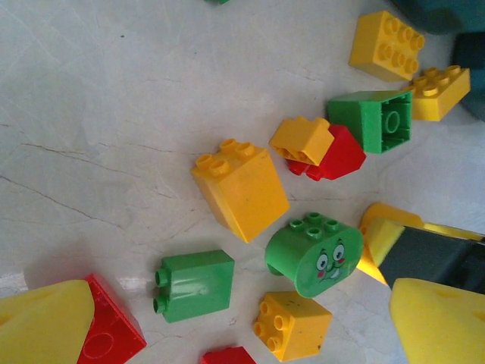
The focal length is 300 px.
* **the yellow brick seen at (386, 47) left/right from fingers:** Right: 9 centimetres
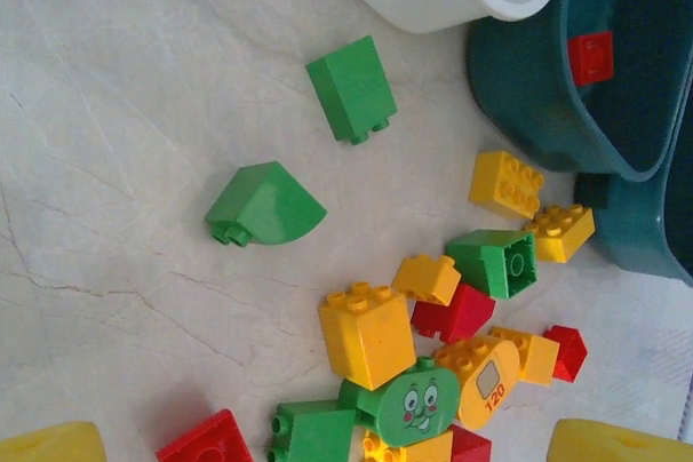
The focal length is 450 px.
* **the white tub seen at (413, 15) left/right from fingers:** Right: 4 centimetres
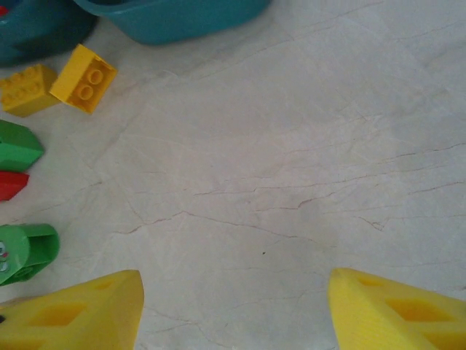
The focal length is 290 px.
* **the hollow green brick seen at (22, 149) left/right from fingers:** Left: 18 centimetres
